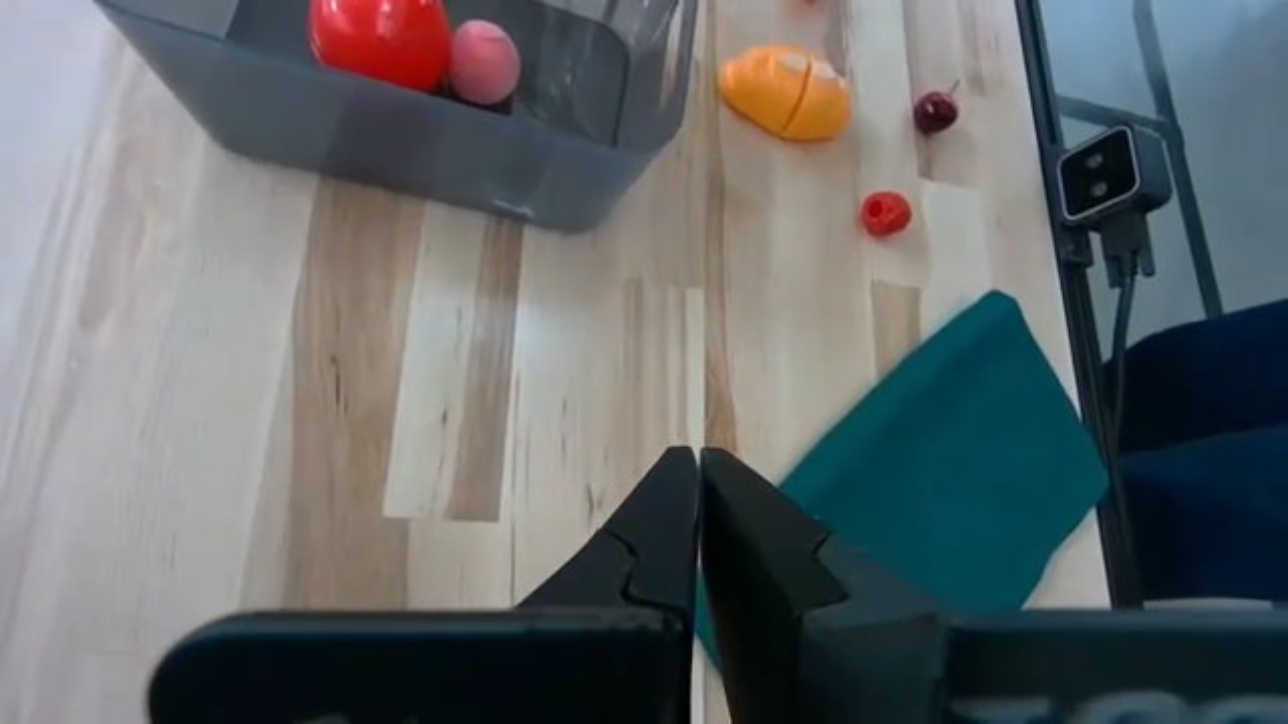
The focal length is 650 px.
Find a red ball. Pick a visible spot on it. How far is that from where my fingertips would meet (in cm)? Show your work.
Where the fingertips would meet: pixel (708, 482), depth: about 11.0 cm
Red ball: pixel (383, 39), depth: about 25.5 cm
Ahead = object depth - fingertip depth = 25.5 - 11.0 = 14.5 cm
Right of the fingertips: about -11.4 cm
Down from the fingertips: about -14.9 cm
Straight-line distance = sqrt(ahead^2 + right^2 + down^2) = sqrt(14.5^2 + (-11.4)^2 + (-14.9)^2) = 23.7 cm
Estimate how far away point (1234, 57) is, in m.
2.190
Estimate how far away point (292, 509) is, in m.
0.241
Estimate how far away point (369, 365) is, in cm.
26.3
